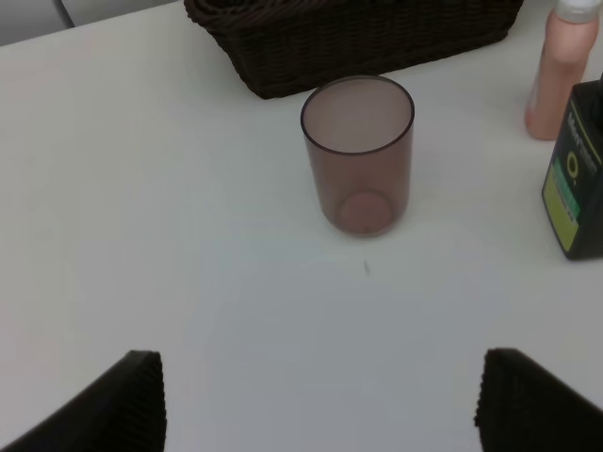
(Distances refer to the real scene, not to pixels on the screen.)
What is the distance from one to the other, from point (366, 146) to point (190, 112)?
6.99 inches

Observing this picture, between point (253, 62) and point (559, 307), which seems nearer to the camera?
point (559, 307)

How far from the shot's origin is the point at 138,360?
0.371 ft

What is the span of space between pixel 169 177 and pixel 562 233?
285 mm

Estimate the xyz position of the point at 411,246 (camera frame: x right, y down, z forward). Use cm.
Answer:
(7.2, 1.1, 39.1)

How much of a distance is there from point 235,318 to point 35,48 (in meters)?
0.363

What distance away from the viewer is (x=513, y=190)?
1.345ft

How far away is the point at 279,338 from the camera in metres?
0.361

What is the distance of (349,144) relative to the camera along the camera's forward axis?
0.381 meters

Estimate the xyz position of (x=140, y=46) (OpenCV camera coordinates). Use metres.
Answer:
(-0.156, -0.172, 0.541)

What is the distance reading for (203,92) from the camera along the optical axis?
499 millimetres

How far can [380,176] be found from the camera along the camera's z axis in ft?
1.110

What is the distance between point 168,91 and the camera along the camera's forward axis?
1.650 feet

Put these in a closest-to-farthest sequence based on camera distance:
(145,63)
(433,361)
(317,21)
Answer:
(433,361)
(317,21)
(145,63)

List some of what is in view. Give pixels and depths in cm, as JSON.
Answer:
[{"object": "table", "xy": [140, 235], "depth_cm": 41.7}, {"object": "pump bottle", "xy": [577, 180], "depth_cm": 32.6}]

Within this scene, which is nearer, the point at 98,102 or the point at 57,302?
the point at 57,302

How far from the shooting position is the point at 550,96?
1.306 ft

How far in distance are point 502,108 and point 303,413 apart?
0.937 feet
